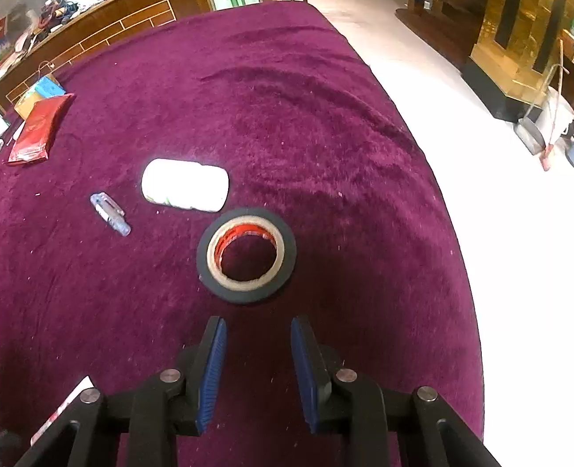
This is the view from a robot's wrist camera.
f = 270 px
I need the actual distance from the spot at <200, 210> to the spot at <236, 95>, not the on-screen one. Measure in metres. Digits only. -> 0.145
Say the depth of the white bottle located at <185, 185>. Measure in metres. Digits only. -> 0.174
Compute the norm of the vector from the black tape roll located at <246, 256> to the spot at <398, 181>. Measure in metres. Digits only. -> 0.125
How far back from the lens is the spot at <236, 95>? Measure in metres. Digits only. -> 0.260
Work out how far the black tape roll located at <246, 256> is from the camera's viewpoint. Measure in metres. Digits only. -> 0.178
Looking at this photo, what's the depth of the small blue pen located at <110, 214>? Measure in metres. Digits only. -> 0.196
